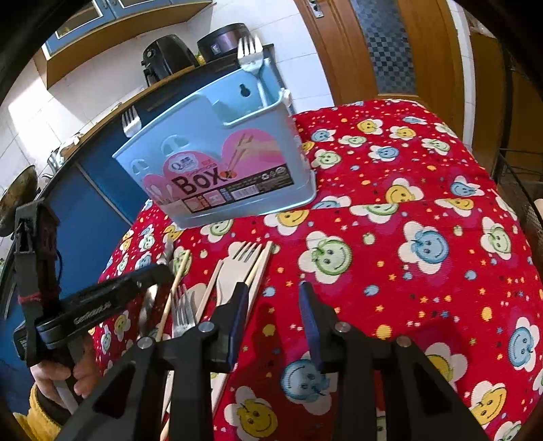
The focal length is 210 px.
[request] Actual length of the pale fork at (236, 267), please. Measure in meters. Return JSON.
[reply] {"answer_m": 0.058}
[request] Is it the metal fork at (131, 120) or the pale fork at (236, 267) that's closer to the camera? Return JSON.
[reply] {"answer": "pale fork"}
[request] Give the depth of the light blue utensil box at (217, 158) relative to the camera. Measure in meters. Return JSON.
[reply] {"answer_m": 0.166}
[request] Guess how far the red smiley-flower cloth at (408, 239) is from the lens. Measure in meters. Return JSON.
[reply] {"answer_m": 0.124}
